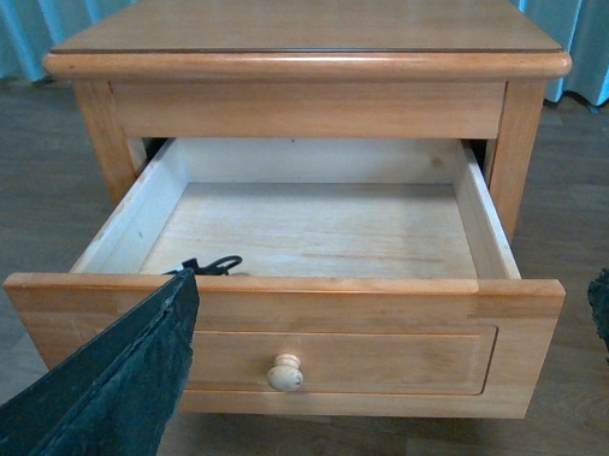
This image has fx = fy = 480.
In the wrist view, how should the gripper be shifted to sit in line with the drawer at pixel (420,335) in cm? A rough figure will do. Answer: 4 cm right, then 19 cm down
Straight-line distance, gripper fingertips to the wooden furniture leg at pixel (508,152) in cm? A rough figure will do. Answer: 41 cm
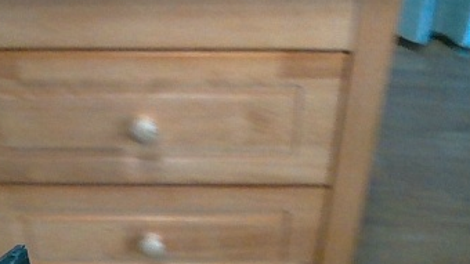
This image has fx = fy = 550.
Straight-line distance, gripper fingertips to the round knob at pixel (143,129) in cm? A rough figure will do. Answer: 43 cm
